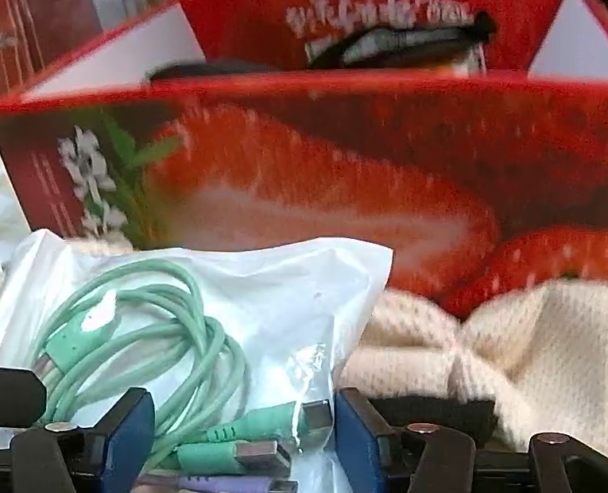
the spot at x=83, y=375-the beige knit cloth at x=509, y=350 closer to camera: the spot at x=83, y=375
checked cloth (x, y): no checked cloth in view
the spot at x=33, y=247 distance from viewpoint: 0.197 m
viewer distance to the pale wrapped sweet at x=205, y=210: can't see any pale wrapped sweet
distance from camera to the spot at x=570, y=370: 0.203 m
